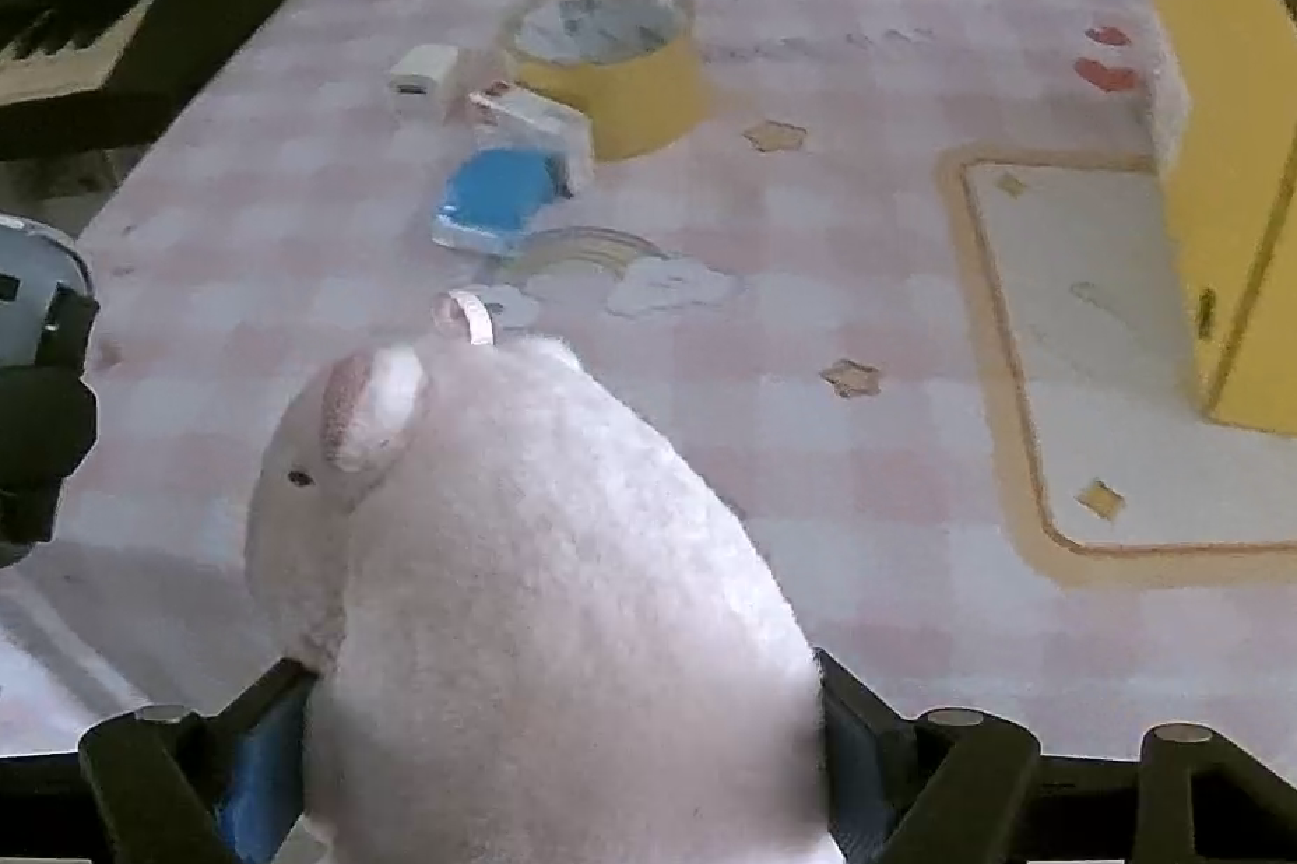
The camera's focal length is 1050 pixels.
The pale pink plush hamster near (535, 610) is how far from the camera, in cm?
10.4cm.
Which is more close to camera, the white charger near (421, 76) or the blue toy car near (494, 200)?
The blue toy car.
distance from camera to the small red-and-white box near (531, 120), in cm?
38.2cm.
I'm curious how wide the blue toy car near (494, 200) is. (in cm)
5.0cm.
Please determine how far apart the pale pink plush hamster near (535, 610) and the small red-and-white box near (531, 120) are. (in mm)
308mm.
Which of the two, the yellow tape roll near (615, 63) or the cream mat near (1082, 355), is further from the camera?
The yellow tape roll.
